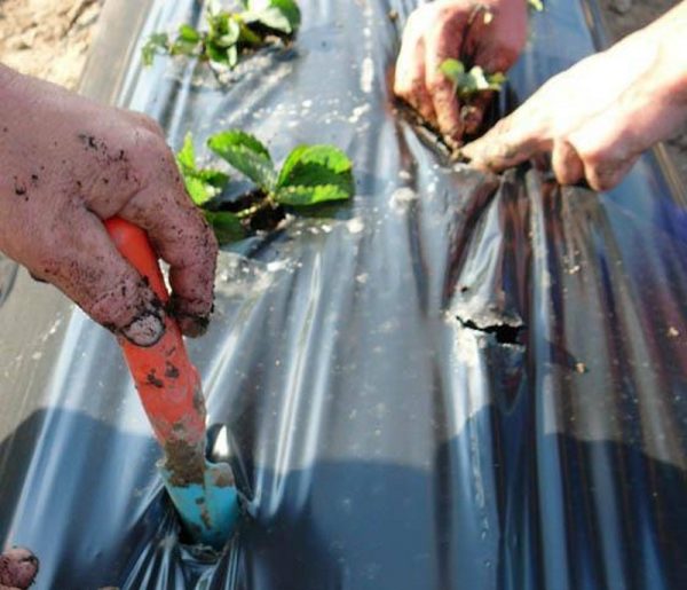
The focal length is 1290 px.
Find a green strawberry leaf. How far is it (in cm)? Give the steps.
Pixel: (315, 177)
Opposite edges: (276, 185), (352, 167)
Apparent size = √((352 − 276)² + (185 − 167)²) = 78 px
True size ≈ 5.0 cm
Distance = focal length × true size / apparent size = 1290 × 5.0 / 78 = 82.7 cm
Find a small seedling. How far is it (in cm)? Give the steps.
Pixel: (270, 182)
Opposite edges: (186, 182), (350, 175)
Apparent size = √((350 − 186)² + (182 − 175)²) = 164 px
True size ≈ 10.6 cm
Distance = focal length × true size / apparent size = 1290 × 10.6 / 164 = 83.4 cm
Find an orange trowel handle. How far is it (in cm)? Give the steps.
Pixel: (163, 358)
Opposite edges: (124, 220), (186, 442)
Apparent size = √((186 − 124)² + (442 − 220)²) = 230 px
True size ≈ 10.4 cm
Distance = focal length × true size / apparent size = 1290 × 10.4 / 230 = 58.3 cm
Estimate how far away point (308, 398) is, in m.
0.71
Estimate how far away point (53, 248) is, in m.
0.51
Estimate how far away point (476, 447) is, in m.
0.67
